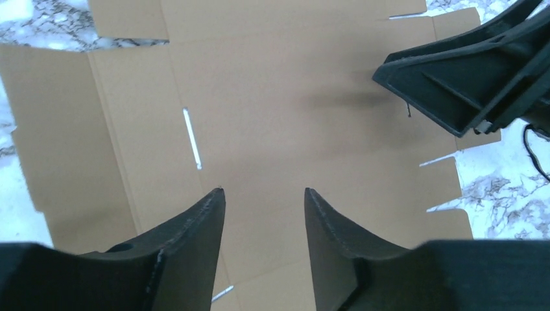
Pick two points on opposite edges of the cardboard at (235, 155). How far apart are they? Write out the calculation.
Actual size: about 44.3 cm
Endpoints: (19, 155), (443, 155)
Apparent size = 443 - 19 = 424 px
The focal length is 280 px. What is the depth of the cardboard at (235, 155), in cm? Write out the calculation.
Depth = focal length * actual size / apparent size = 280 * 44.3 / 424 = 29.3 cm
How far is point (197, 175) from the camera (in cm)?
26.6
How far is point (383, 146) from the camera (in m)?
0.332
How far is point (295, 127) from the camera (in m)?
0.298
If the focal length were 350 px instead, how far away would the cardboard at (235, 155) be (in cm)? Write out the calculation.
Depth = focal length * actual size / apparent size = 350 * 44.3 / 424 = 36.6 cm
